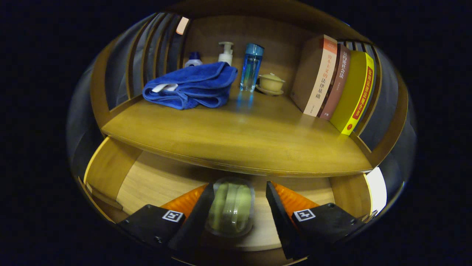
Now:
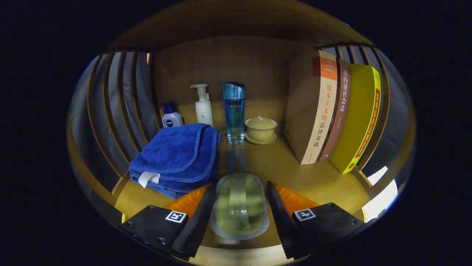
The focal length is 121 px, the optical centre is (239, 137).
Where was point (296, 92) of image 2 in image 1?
[305, 61]
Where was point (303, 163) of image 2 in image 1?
[305, 113]
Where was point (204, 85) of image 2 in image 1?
[230, 43]
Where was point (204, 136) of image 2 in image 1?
[226, 67]
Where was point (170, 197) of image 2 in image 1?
[176, 108]
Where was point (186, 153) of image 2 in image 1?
[209, 71]
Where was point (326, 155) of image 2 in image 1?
[326, 113]
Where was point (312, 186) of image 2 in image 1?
[313, 127]
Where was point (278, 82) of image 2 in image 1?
[292, 54]
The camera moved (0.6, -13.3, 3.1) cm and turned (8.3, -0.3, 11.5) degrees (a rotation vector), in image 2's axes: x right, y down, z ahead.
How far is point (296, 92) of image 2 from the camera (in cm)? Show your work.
Match in image 1: (305, 61)
Lens distortion: too large to triangulate
Depth ≈ 26.9 cm
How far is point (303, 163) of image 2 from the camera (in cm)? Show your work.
Match in image 1: (305, 113)
Lens distortion: too large to triangulate
Depth ≈ 25.1 cm
